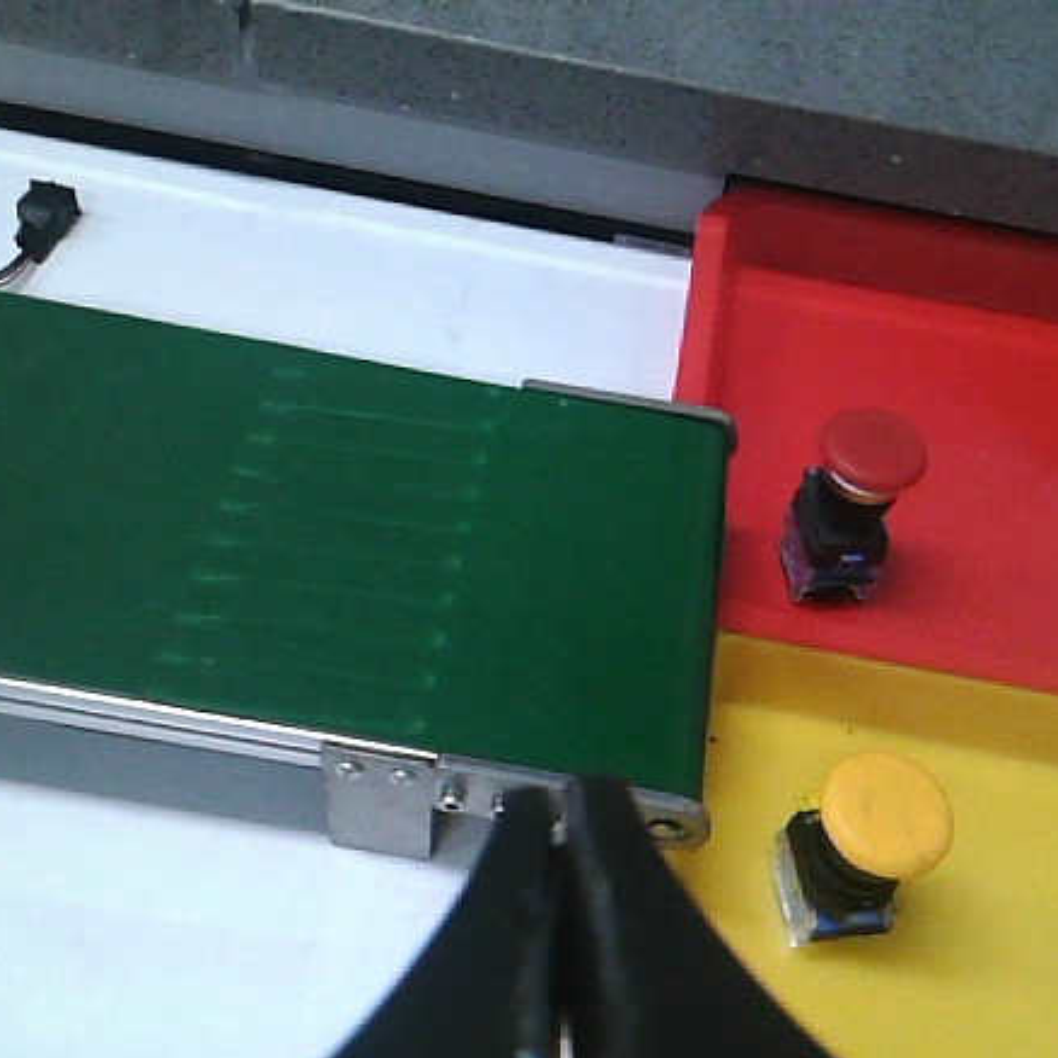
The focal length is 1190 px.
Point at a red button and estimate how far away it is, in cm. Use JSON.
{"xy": [870, 457], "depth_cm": 41.0}
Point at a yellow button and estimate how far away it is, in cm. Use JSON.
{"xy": [882, 820], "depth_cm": 33.5}
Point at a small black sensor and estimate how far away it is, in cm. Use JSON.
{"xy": [39, 216], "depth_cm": 54.1}
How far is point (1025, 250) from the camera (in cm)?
54.7
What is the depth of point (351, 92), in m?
0.533
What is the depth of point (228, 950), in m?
0.369
